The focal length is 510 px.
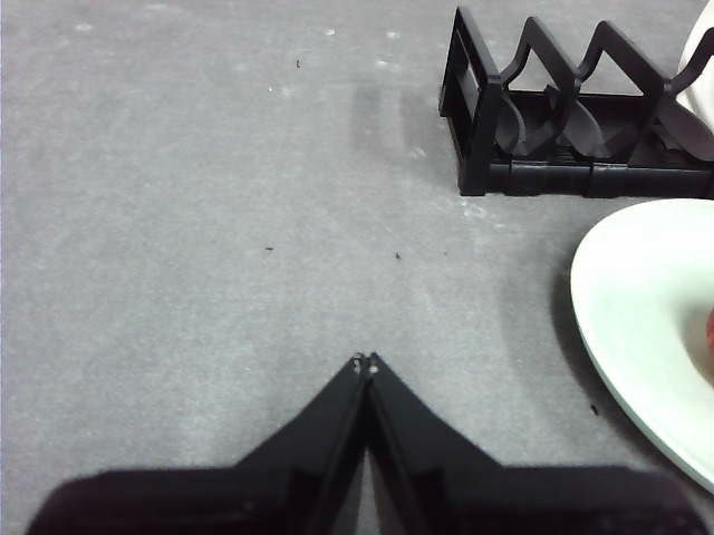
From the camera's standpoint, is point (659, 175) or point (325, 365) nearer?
point (325, 365)

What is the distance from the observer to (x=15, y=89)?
39.2cm

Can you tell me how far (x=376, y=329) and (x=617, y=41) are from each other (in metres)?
0.267

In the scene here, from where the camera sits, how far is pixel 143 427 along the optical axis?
0.676 feet

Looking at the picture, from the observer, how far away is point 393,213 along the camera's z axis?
1.028 ft

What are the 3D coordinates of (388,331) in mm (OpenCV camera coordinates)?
(12, 31, 248)

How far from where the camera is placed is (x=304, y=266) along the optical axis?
0.276 metres

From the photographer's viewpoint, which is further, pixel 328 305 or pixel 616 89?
pixel 616 89

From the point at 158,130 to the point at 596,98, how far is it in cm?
33.6

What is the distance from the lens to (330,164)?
347 millimetres

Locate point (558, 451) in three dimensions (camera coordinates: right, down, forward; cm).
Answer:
(7.9, 7.6, 20.9)

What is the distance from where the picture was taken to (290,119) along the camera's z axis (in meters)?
0.385

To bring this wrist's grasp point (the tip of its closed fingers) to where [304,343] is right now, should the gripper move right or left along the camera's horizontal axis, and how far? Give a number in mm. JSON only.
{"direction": "left", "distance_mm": 29}

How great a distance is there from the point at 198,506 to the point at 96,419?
0.603ft

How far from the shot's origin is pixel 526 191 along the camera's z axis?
0.334 meters

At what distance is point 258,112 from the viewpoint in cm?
39.0

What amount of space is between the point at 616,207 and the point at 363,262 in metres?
0.179

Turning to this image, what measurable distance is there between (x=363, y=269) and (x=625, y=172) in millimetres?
190

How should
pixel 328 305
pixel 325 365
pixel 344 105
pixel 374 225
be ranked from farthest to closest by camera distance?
1. pixel 344 105
2. pixel 374 225
3. pixel 328 305
4. pixel 325 365

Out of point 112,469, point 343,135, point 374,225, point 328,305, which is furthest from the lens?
point 343,135

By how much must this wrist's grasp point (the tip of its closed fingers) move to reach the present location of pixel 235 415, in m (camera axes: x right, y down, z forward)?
(-0.054, 0.035, 0.079)

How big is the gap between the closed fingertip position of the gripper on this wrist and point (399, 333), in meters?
0.116

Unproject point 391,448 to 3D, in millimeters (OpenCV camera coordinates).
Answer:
(4, 31, 87)

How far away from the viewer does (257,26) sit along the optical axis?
0.509 m

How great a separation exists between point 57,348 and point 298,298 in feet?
0.363

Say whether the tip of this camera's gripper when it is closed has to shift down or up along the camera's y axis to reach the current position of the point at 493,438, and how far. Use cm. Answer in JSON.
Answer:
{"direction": "down", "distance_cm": 4.4}
